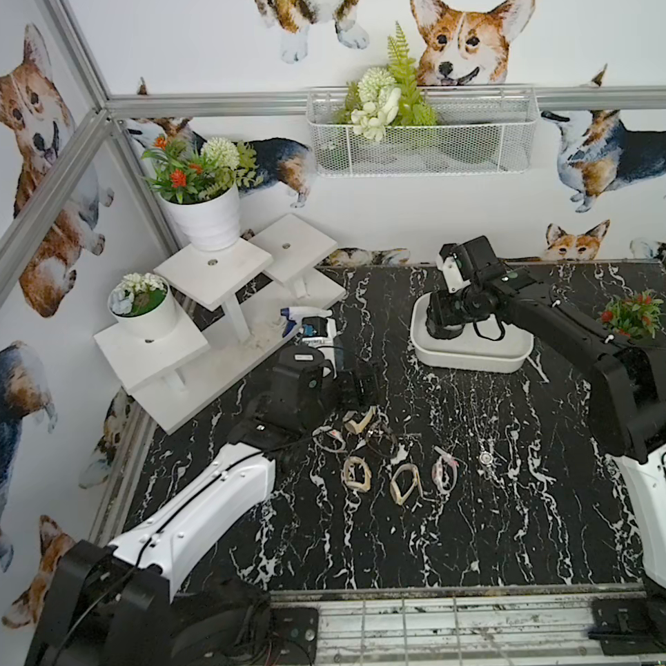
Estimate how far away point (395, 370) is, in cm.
106.1
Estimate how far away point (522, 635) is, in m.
0.76
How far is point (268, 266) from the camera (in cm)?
94.3
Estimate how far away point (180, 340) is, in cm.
91.2
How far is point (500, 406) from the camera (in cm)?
100.1
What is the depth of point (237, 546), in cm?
83.8
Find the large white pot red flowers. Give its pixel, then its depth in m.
(199, 188), 0.861 m
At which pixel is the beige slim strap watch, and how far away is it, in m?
(401, 497), 0.859 m
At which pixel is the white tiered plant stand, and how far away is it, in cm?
(241, 294), 119.2 cm
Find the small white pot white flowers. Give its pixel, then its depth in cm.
(143, 304), 85.9 cm
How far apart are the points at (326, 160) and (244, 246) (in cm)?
22.6
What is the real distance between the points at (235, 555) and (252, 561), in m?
0.03
